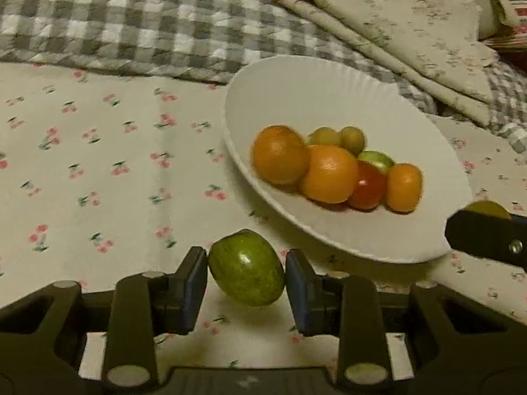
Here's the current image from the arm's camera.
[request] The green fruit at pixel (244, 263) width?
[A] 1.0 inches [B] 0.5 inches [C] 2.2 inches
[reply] A
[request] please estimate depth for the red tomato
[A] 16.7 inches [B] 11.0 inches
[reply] B
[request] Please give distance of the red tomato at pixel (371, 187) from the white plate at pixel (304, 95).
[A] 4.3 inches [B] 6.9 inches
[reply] A
